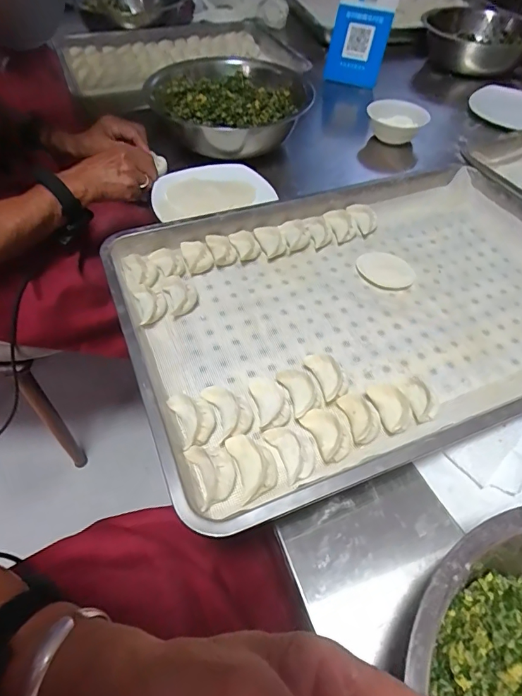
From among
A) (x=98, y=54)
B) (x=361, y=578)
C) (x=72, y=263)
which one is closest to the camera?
(x=361, y=578)

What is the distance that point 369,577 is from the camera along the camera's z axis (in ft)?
1.169

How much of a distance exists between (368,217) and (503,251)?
0.662 feet

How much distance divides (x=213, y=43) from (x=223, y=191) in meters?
0.587

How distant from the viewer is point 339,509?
1.272ft

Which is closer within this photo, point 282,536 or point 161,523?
point 282,536

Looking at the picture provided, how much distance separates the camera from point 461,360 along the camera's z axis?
494 millimetres

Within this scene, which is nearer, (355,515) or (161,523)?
(355,515)

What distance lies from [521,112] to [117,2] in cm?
110.3

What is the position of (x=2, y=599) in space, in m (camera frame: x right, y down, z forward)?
(-0.131, 0.128, 0.217)

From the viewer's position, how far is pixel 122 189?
641mm

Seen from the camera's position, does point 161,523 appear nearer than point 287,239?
Yes

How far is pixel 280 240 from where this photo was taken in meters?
0.580

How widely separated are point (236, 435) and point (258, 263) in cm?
27.1

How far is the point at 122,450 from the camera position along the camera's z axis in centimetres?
112.3

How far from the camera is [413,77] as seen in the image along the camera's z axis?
45.80 inches

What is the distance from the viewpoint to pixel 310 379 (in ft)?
1.419

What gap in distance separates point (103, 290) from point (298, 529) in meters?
0.493

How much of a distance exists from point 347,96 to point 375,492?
957 mm

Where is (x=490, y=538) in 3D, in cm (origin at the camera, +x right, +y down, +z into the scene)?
(15.9, 13.2, 29.7)

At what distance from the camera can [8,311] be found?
2.015ft

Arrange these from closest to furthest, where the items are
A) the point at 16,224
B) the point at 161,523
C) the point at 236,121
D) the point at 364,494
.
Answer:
1. the point at 364,494
2. the point at 161,523
3. the point at 16,224
4. the point at 236,121

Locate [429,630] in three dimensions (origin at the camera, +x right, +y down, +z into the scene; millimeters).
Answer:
(103, 173, 262)
